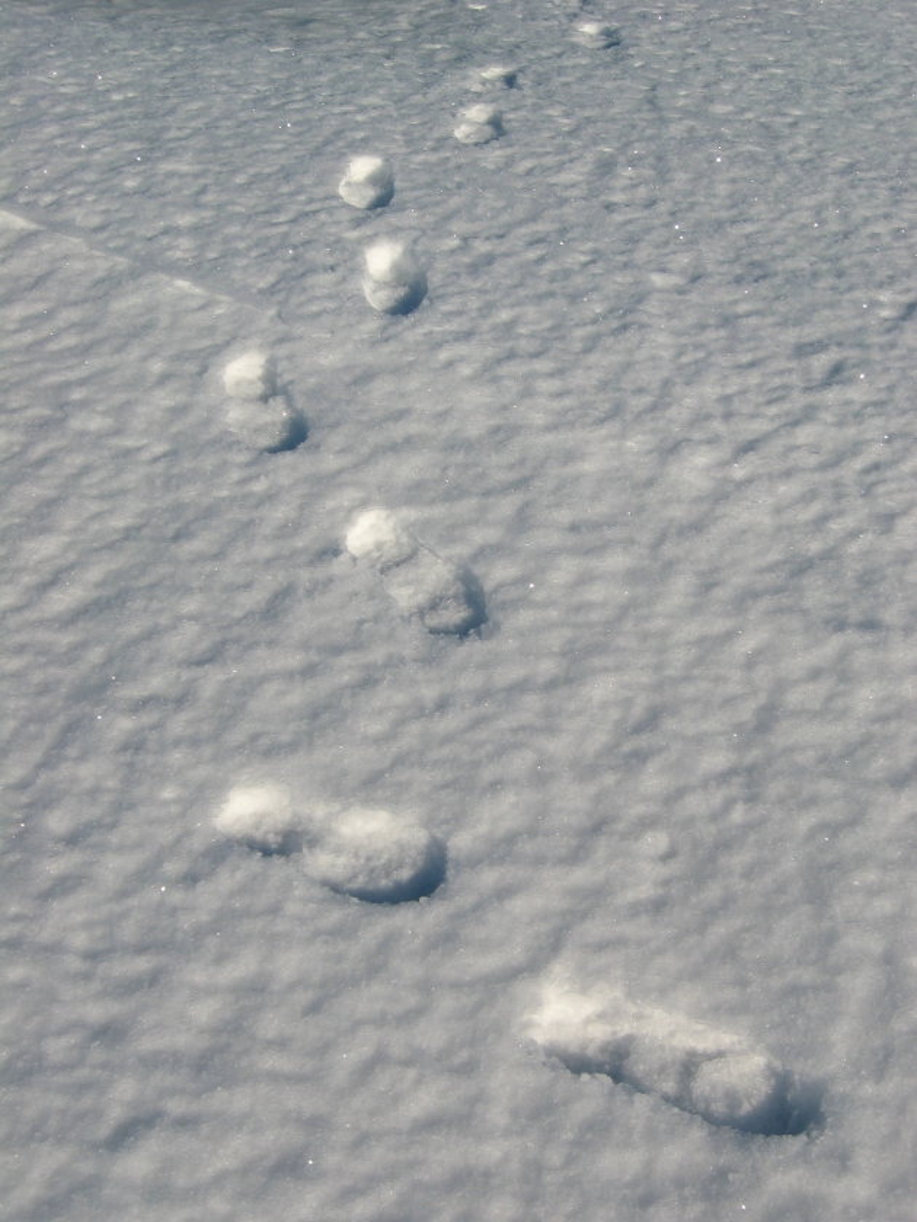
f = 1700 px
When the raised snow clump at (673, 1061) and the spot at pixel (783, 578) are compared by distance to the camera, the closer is the raised snow clump at (673, 1061).
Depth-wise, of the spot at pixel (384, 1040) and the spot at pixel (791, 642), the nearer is the spot at pixel (384, 1040).
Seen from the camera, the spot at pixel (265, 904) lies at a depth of 1.68 meters.
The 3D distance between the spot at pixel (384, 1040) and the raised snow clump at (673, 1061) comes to 0.27 meters.
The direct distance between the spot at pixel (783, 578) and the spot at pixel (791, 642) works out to 0.09 meters.
